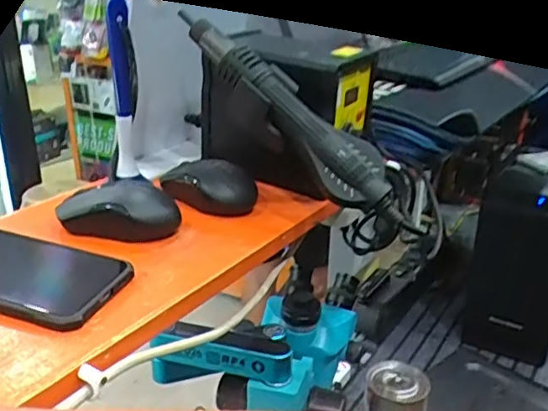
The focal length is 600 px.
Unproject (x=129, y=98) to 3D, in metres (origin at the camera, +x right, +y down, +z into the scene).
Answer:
(-0.140, -0.104, 0.578)

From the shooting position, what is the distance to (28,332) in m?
0.373

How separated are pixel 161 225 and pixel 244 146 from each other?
0.142 meters

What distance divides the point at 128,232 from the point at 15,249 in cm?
8.9

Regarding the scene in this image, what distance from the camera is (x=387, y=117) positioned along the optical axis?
2.581 feet

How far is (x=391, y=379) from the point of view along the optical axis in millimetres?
829

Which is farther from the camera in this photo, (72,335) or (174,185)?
(174,185)

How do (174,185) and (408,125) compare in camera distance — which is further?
(408,125)

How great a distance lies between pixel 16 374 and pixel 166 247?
17.5 centimetres

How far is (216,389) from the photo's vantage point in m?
0.721

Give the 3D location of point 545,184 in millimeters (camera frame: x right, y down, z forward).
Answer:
(520, -41, 1147)

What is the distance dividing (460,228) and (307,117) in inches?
48.34

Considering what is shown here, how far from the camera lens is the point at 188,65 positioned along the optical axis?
2.292 feet

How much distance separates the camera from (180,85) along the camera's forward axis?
2.369 feet

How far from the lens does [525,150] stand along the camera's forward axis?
1.376 meters

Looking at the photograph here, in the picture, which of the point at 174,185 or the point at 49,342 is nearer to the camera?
the point at 49,342

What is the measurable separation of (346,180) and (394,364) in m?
0.413

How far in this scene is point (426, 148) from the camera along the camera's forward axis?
0.765 metres

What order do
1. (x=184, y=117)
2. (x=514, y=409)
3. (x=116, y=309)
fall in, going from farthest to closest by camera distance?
1. (x=514, y=409)
2. (x=184, y=117)
3. (x=116, y=309)

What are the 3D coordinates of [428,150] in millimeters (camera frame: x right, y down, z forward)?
(197, -70, 765)

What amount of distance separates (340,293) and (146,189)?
43.5cm

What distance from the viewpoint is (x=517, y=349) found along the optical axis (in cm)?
117.2

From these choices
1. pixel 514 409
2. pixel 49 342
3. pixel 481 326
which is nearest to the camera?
pixel 49 342
